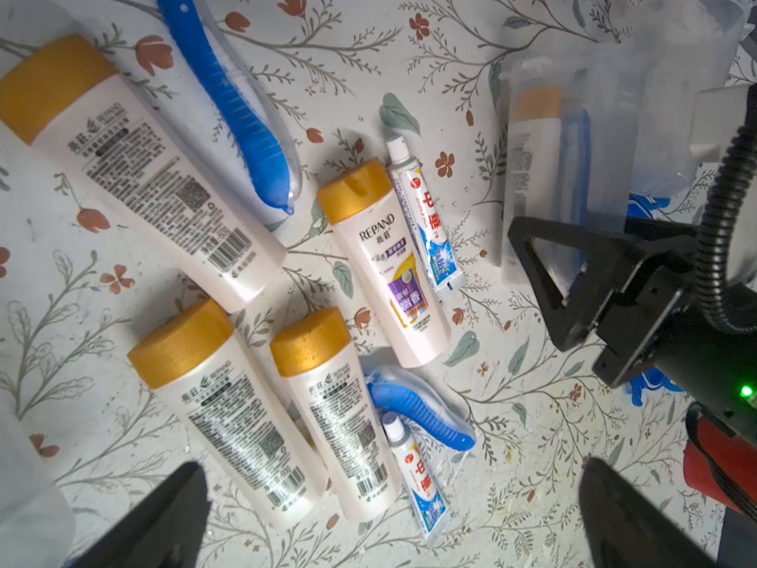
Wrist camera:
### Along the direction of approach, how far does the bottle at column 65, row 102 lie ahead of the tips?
95 mm

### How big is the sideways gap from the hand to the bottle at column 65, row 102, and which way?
left: 120 mm

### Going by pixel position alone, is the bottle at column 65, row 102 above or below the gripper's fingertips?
above

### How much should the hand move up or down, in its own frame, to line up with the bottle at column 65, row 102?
up: 68 mm

